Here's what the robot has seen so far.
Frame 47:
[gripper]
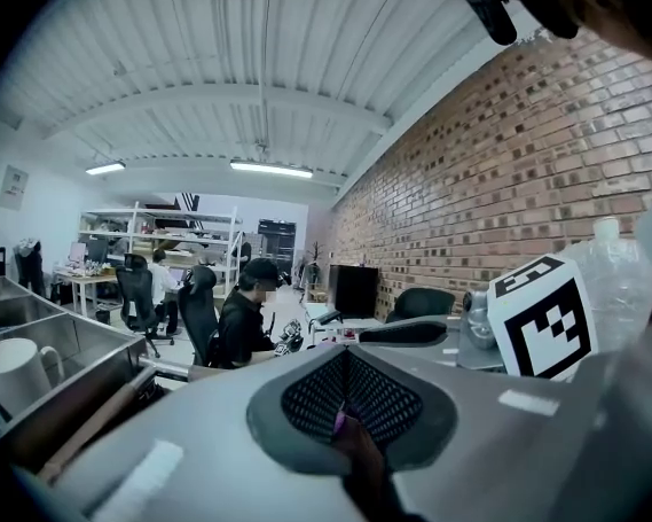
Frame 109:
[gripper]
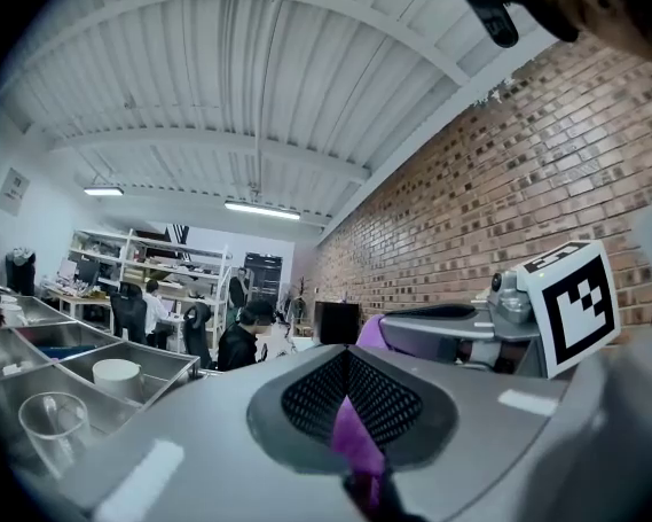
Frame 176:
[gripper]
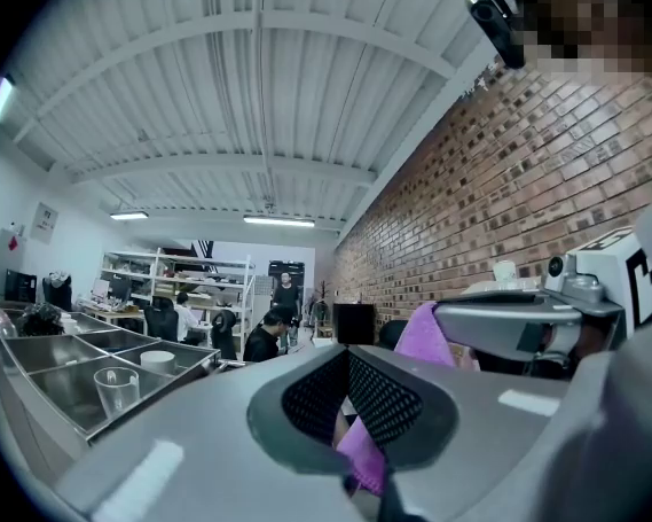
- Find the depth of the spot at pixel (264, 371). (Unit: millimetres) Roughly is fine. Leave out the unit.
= 75
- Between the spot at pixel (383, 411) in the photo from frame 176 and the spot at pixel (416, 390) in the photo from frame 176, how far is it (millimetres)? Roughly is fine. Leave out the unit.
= 27
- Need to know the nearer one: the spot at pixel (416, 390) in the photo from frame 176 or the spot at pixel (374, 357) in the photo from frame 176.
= spot at pixel (416, 390) in the photo from frame 176
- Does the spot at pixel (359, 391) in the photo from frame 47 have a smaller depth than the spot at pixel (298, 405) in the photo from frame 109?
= No
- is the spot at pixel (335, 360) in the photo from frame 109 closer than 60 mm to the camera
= No
